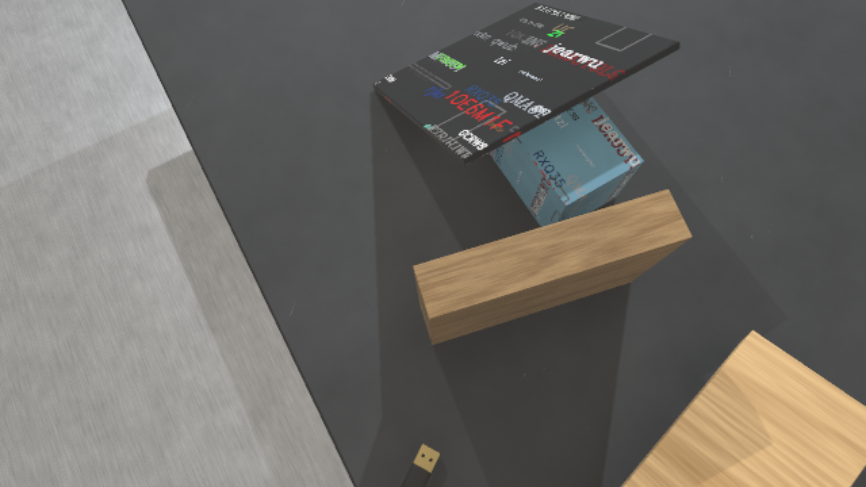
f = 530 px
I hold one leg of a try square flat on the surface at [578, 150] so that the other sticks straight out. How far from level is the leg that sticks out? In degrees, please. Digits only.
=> 90
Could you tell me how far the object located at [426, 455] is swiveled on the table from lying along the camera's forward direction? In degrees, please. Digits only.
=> 30
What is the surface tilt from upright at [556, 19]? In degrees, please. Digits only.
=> 56
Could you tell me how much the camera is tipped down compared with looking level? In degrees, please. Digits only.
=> 71
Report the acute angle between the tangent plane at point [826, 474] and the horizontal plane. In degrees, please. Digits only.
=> 14
